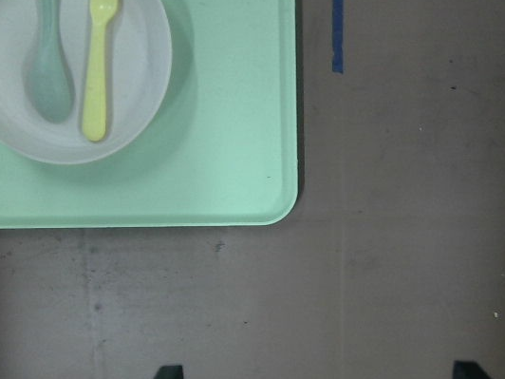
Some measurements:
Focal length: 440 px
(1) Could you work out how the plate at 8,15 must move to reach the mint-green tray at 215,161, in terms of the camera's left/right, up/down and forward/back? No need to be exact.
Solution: Right by 0.19 metres, down by 0.13 metres and forward by 0.02 metres
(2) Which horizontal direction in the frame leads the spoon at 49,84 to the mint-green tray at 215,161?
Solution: Right
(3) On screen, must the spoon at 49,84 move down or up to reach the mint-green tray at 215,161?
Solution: Down
